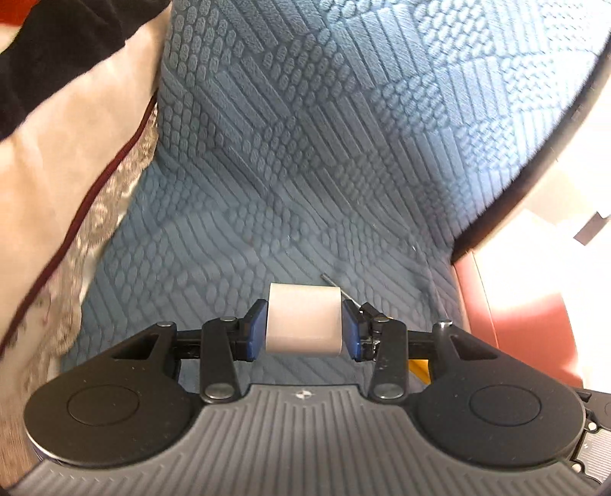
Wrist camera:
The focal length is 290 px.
the depth at the point at column 241, row 67?
(A) 18.6 cm (B) 9.1 cm
Answer: (A) 18.6 cm
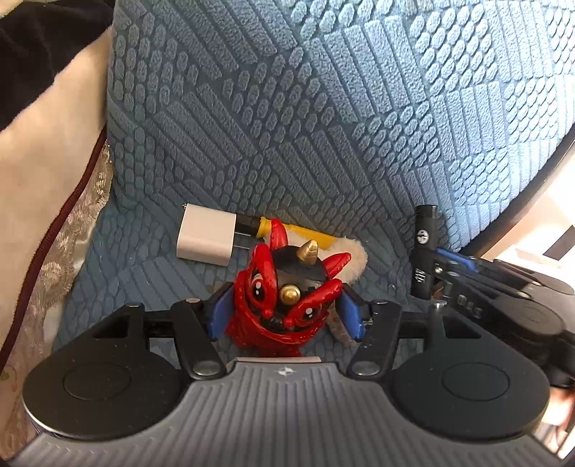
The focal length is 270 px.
the depth at the point at column 400, row 104?
(A) 15.0 cm (B) 25.2 cm (C) 9.0 cm (D) 5.3 cm
Answer: (A) 15.0 cm
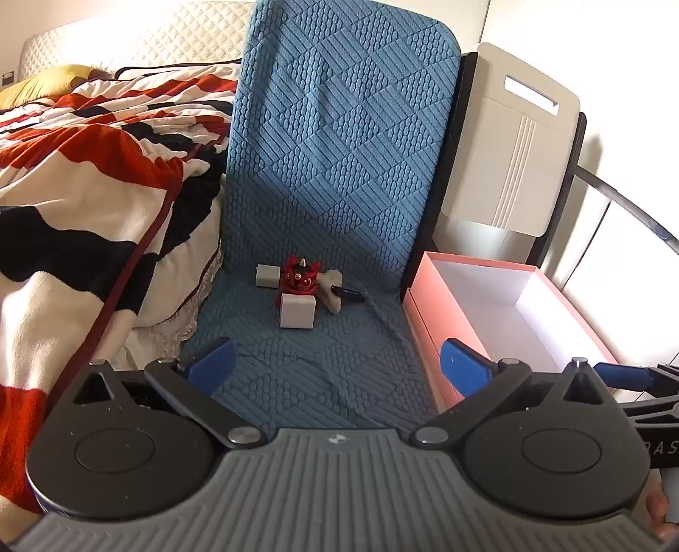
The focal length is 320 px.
the depth at the point at column 538, row 172?
(A) 27.0 cm (B) 103.1 cm (C) 201.6 cm (D) 52.7 cm
Answer: (D) 52.7 cm
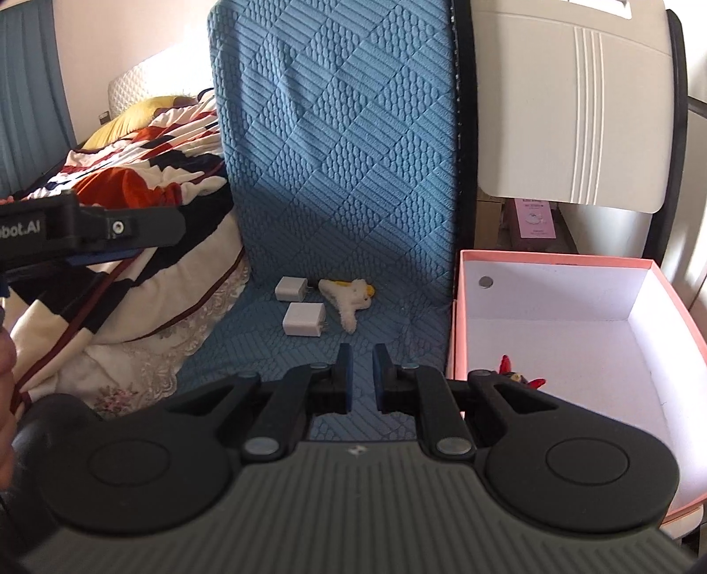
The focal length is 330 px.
the depth at the point at column 236, row 148?
(A) 45.1 cm (B) 31.2 cm
Answer: (A) 45.1 cm
